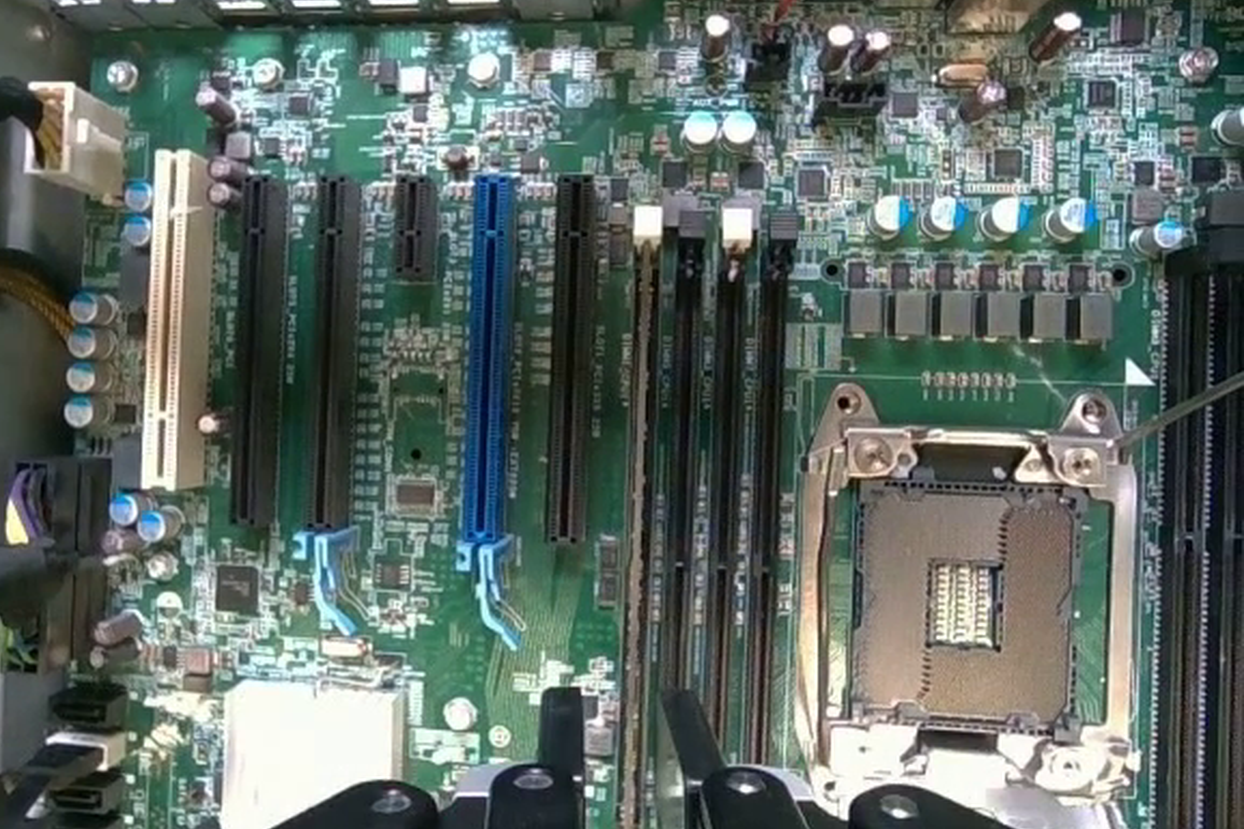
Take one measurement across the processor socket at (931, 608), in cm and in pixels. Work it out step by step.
Real span ≈ 7.9 cm
Opposite edges: (796, 605), (1136, 615)
Span in pixels = √((1136 − 796)² + (615 − 605)²) = 340 px
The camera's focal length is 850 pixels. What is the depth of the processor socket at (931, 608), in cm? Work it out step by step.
Depth = focal length × real span ÷ span in pixels = 850 × 7.9 ÷ 340 = 19.8 cm
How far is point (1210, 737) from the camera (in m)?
0.194
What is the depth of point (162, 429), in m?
0.211
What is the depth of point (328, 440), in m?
0.212
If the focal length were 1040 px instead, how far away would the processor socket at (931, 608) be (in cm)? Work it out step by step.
Depth = focal length × real span ÷ span in pixels = 1040 × 7.9 ÷ 340 = 24.2 cm
